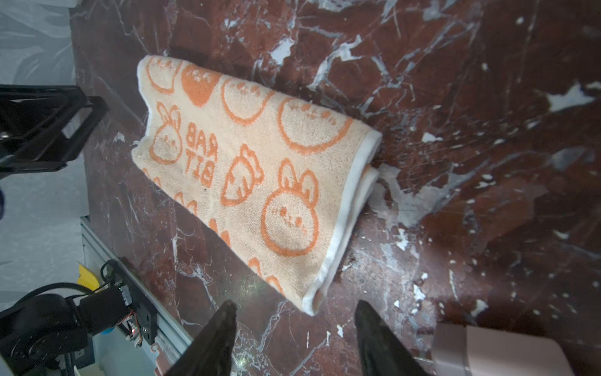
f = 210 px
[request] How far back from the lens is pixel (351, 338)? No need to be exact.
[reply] 16 centimetres
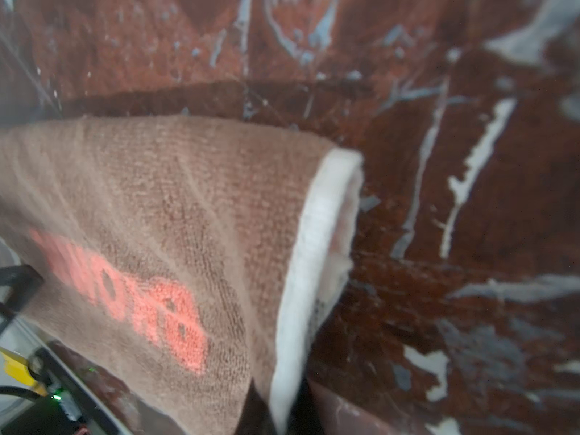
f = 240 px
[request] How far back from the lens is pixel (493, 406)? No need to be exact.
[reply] 7 centimetres
